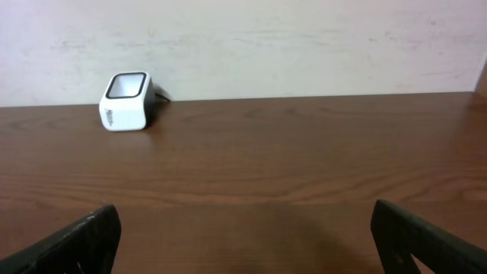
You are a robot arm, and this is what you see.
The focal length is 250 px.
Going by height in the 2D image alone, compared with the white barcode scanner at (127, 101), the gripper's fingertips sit lower.
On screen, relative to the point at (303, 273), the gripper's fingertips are higher.
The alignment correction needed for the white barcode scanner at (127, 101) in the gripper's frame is 22.1 cm to the left and 6.5 cm down.
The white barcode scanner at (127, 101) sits 44.8 cm from the gripper's fingertips.
